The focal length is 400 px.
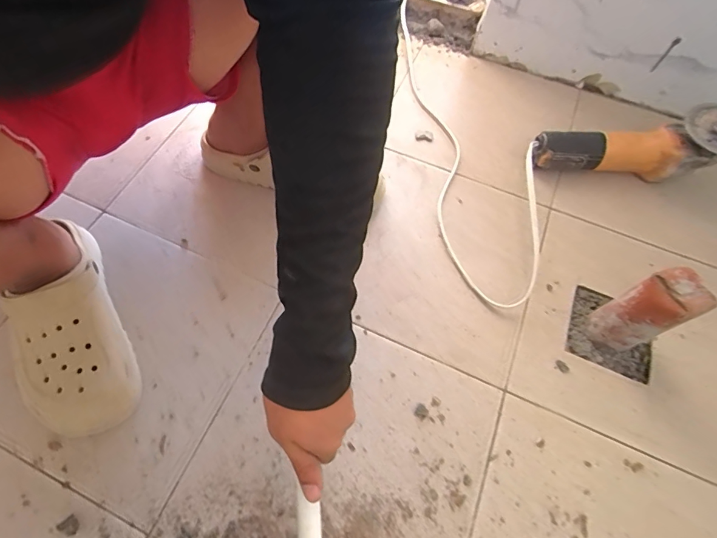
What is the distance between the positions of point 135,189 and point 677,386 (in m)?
0.76

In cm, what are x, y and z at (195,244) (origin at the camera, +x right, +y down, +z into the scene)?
(-23.0, -3.5, 54.7)

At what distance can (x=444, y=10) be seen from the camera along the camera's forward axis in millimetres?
794

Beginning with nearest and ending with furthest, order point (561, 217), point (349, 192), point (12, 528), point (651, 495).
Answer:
point (349, 192), point (12, 528), point (651, 495), point (561, 217)

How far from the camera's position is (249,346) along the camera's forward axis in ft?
1.61

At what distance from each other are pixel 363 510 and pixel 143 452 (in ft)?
0.81

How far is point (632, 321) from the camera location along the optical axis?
48.7 cm

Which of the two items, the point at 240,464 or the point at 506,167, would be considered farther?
the point at 506,167

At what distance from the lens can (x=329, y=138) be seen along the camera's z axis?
26.8 centimetres

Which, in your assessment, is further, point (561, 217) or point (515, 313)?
point (561, 217)

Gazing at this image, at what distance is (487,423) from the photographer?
0.48 m

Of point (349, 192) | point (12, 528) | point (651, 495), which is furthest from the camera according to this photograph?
point (651, 495)

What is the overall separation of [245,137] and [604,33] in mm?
583

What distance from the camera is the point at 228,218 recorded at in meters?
0.57

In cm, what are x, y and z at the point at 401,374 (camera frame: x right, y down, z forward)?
(5.0, 12.8, 49.8)

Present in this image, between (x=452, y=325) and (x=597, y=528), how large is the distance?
251 millimetres

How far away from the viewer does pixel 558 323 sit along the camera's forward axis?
55.3 centimetres

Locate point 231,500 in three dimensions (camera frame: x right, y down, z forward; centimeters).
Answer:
(-13.5, 24.3, 41.3)

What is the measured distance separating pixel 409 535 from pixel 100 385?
0.36 meters

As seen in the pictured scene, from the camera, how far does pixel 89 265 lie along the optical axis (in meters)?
0.44

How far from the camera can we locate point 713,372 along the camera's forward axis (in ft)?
1.76

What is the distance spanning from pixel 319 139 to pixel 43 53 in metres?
0.17
